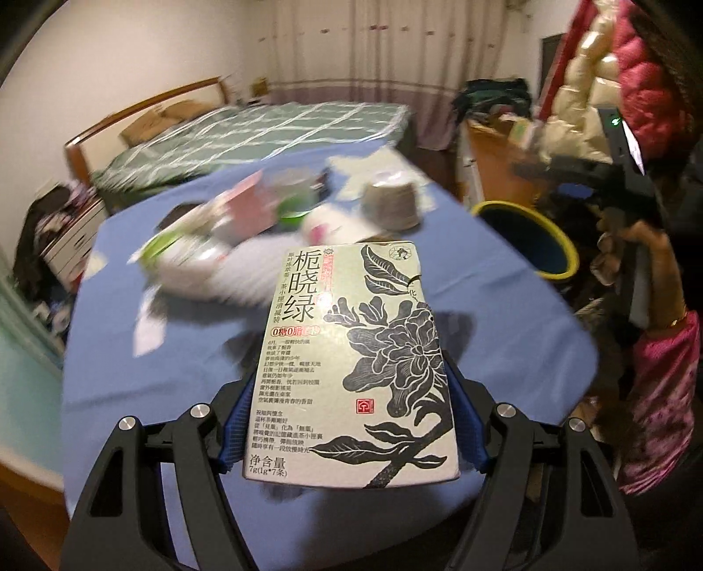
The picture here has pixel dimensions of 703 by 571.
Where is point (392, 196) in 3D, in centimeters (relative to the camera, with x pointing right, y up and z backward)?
(5.2, 11.3, -31.2)

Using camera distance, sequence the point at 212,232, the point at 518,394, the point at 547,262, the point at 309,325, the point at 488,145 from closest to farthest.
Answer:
1. the point at 309,325
2. the point at 518,394
3. the point at 212,232
4. the point at 547,262
5. the point at 488,145

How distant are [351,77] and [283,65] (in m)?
0.874

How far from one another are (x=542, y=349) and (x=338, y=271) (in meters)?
0.220

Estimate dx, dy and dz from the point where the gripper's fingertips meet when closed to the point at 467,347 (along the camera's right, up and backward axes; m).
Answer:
(0.102, -0.015, -0.085)

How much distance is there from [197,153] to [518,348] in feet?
5.237

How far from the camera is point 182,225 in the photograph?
0.269m

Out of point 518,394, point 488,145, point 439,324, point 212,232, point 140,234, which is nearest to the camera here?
point 518,394

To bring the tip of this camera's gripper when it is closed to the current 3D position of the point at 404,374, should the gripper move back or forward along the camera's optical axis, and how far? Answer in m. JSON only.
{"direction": "back", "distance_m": 0.041}

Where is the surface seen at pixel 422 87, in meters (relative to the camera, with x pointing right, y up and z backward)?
(0.773, 2.152, -2.197)

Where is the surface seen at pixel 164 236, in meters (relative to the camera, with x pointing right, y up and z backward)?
(-0.203, 0.059, -0.241)

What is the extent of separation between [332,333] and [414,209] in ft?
0.890

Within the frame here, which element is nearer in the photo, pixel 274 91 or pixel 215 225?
pixel 215 225

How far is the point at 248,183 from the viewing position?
0.850 ft

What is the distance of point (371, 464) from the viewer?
0.232 feet

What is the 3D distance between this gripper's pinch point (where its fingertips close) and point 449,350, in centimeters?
12.0

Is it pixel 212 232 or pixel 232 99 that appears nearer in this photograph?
pixel 212 232

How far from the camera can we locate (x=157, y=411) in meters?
0.169

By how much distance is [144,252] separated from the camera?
23.0 cm

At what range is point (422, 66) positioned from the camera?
6.654 feet

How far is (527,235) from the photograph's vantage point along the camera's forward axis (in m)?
0.497

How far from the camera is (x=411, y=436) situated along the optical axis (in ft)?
0.249

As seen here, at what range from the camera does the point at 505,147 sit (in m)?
1.255

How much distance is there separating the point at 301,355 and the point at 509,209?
56.8 cm

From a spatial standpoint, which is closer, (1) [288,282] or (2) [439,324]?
(1) [288,282]

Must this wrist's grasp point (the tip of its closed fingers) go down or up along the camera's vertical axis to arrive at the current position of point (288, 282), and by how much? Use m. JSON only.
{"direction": "up", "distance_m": 0.038}

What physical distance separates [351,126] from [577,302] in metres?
1.346
